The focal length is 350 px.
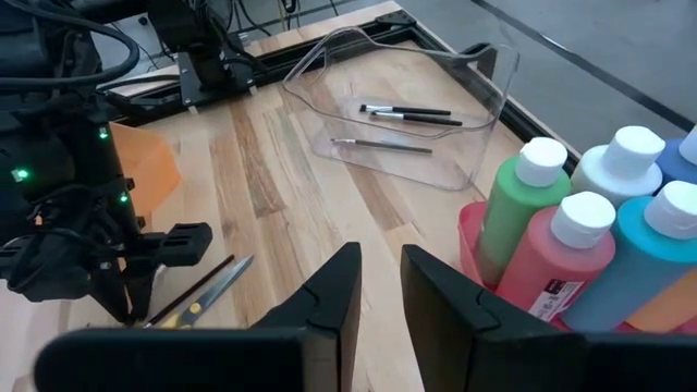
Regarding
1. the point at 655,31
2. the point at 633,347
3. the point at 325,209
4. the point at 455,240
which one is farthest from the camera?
the point at 655,31

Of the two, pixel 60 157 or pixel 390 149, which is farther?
pixel 390 149

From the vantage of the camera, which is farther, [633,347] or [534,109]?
[534,109]

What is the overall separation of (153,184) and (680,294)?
0.539m

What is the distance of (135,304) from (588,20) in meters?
2.808

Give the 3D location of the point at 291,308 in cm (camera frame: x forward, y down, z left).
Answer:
(6.6, 2.1, 1.1)

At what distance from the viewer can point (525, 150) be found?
0.772 ft

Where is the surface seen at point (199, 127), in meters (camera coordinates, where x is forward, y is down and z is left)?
(0.576, -0.115, 0.245)

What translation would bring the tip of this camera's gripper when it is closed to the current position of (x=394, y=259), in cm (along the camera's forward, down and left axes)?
(27.2, 4.7, -3.8)

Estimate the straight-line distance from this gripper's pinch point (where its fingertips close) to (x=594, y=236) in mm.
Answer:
155

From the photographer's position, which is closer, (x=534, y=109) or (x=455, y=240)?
(x=455, y=240)

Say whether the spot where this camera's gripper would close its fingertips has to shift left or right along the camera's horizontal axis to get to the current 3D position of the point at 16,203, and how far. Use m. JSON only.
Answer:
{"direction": "left", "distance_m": 0.226}

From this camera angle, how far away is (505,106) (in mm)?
494

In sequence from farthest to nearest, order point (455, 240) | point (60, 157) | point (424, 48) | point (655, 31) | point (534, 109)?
point (655, 31)
point (534, 109)
point (424, 48)
point (455, 240)
point (60, 157)

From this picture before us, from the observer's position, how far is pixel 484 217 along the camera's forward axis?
30.1 centimetres

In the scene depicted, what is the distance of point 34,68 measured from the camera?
0.815ft

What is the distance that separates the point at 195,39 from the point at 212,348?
598mm

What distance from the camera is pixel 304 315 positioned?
63 mm

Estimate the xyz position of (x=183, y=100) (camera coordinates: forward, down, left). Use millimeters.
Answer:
(588, -163, 278)

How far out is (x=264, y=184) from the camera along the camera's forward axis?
477 millimetres

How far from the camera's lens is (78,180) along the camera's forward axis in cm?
28.1

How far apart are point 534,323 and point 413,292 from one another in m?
0.034

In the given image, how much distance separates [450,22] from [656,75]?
1205mm

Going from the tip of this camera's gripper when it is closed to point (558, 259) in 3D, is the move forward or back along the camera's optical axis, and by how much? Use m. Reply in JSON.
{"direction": "forward", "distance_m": 0.102}

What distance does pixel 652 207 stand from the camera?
0.208 meters

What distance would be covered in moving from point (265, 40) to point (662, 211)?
717 millimetres

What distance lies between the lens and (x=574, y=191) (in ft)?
0.869
